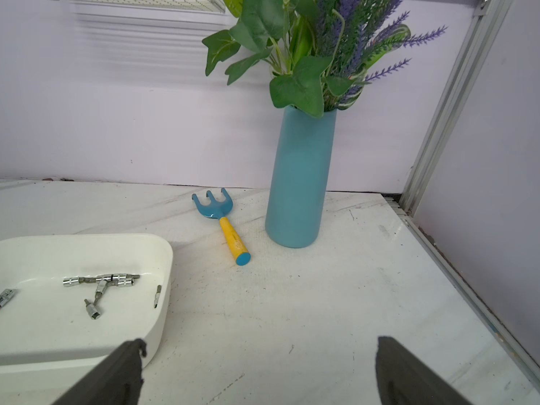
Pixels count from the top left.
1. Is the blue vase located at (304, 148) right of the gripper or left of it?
right
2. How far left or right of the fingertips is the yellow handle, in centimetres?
left by 2.4
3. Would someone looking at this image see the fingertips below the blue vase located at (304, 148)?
yes
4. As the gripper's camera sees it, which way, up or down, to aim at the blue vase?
up
